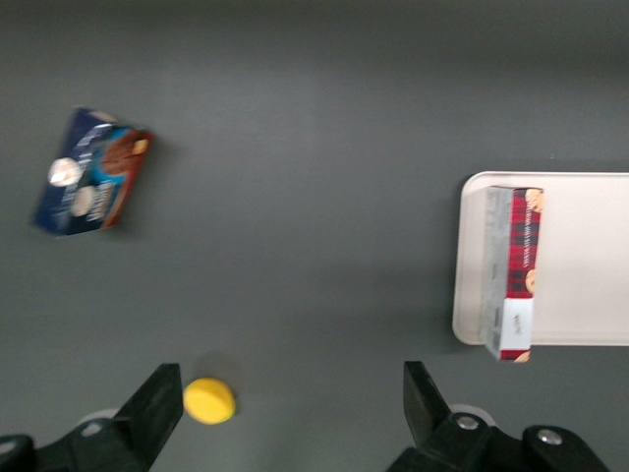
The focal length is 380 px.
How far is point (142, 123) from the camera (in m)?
0.541
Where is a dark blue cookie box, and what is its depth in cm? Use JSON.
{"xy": [91, 170], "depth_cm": 48.4}
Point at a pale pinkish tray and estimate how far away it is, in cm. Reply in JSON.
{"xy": [580, 256], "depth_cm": 57.0}
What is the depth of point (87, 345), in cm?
59.7
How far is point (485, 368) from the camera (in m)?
0.599
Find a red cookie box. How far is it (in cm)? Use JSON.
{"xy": [516, 270], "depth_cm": 47.6}
